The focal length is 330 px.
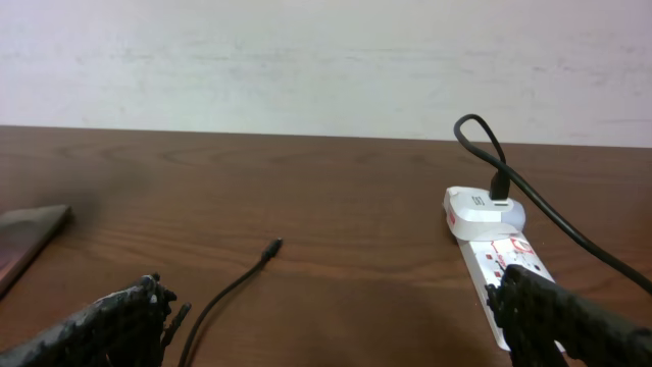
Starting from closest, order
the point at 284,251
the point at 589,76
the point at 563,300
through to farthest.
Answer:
the point at 563,300 < the point at 284,251 < the point at 589,76

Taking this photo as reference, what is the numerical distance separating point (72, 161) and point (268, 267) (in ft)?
1.466

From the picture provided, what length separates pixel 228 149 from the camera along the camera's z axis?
1.882ft

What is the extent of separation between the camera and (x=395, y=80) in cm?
53.9

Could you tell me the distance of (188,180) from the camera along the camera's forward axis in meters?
0.484

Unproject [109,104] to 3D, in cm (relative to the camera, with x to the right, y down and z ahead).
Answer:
(-41.3, -15.1, 62.4)

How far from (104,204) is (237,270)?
0.798 feet

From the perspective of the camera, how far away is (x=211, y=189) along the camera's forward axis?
0.466 metres

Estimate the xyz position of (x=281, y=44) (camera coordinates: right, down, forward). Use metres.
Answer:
(-0.072, -0.225, 0.531)

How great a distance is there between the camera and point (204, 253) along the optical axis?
35.3 cm

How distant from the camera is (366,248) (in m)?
0.353

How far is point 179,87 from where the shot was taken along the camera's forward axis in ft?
1.935

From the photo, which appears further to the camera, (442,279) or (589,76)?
(589,76)

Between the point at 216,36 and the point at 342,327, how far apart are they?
1.596ft

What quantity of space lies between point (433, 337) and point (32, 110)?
822 millimetres

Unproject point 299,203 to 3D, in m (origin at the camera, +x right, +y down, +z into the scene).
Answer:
(-0.034, 0.026, 0.430)

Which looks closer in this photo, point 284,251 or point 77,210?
point 284,251

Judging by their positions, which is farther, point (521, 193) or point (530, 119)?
point (530, 119)

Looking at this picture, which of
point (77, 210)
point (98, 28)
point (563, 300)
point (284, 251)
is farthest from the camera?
point (98, 28)

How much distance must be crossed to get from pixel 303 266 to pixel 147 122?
48.6 centimetres

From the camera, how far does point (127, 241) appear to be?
374 mm

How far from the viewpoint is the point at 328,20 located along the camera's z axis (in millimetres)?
506

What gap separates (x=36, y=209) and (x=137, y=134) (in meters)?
0.267
